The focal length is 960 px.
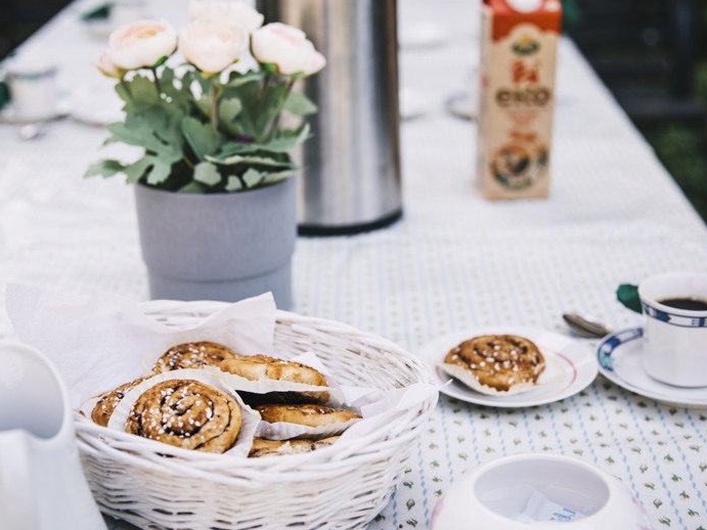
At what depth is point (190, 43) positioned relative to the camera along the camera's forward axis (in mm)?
821

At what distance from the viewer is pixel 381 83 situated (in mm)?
1167

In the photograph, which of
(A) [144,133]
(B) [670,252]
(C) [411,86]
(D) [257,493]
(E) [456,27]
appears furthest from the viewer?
(E) [456,27]

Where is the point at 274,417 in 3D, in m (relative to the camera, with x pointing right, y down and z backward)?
(-0.06, 0.11, -0.67)

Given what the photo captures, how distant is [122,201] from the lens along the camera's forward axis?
53.8 inches

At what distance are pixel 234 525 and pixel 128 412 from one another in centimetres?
11

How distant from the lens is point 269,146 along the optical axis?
92cm

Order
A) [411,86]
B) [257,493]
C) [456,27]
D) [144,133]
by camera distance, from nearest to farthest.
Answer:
[257,493] < [144,133] < [411,86] < [456,27]

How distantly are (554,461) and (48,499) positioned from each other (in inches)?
11.9

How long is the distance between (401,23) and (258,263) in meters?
1.56

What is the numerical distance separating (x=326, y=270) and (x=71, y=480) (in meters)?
0.63

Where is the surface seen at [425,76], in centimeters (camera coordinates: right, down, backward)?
(15, -39, -198)

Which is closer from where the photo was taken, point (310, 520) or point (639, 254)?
point (310, 520)

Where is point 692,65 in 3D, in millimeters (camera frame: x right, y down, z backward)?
(943, -554, -2695)

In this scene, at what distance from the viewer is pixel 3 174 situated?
1.45 meters

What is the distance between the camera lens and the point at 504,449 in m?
0.78

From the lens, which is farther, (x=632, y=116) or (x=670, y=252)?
(x=632, y=116)

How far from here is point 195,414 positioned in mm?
633

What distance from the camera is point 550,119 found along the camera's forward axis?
126 centimetres

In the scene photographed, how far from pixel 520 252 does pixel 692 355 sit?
0.39 metres

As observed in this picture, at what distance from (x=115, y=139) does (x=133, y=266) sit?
0.29 m

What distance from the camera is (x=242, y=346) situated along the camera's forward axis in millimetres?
801

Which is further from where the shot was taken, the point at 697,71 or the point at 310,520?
the point at 697,71
